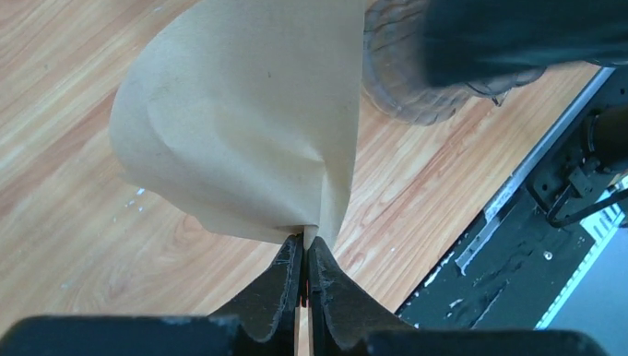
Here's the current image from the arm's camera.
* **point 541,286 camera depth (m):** 0.37
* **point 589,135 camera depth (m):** 0.38
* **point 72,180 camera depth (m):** 0.26
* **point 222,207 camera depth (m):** 0.13
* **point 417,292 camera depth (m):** 0.34
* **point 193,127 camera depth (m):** 0.12
